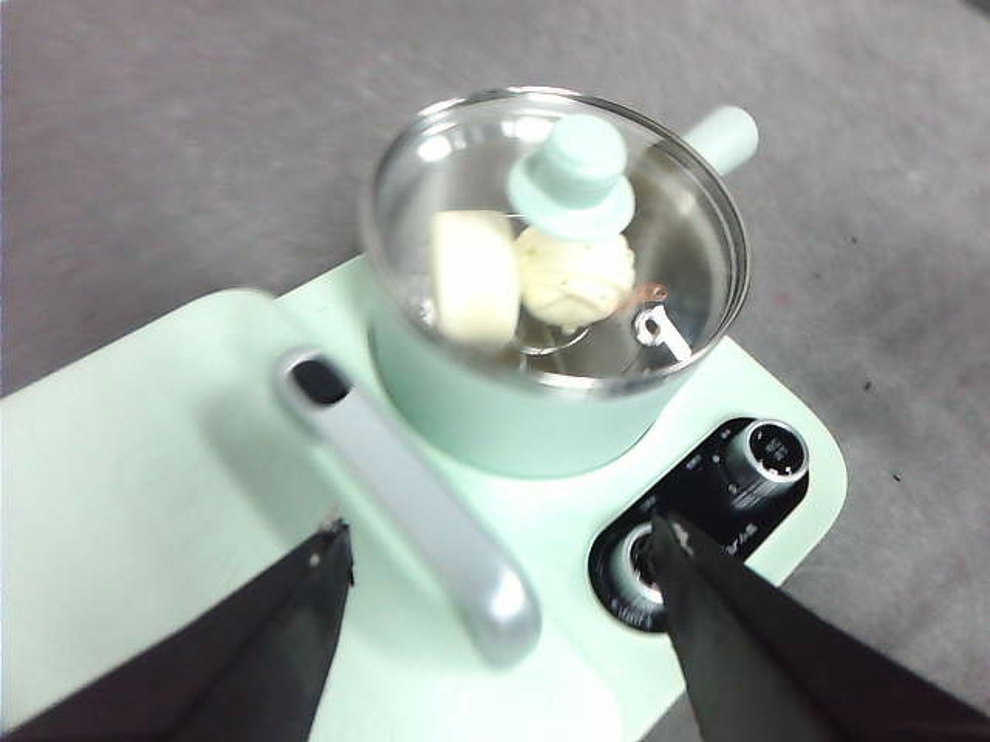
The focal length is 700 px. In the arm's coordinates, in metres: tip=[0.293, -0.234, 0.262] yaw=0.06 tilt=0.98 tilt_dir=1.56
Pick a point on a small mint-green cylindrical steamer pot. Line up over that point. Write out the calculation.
Small mint-green cylindrical steamer pot: pixel (554, 402)
Spot straight below the gripper: (467, 707)
Offset right in the image ≈ 0.026 m
Offset up in the image ≈ 0.095 m
Image right, in the arm's axes = (cos(yaw), sin(yaw)) = (cos(0.06), sin(0.06)) = (0.998, 0.060)
Image up, in the arm's axes = (-sin(yaw), cos(yaw)) = (-0.060, 0.998)
Move = offset right * image right + offset up * image up = 0.026 * (0.998, 0.060) + 0.095 * (-0.060, 0.998) = (0.020, 0.096) m
New position = tip + move = (0.293, -0.234) + (0.020, 0.096) = (0.313, -0.138) m
Length of the move = sqrt(0.020^2 + 0.096^2) = 0.098 m
Lined up before the move (within 0.02 m)? 0.098 >= 0.02, so no
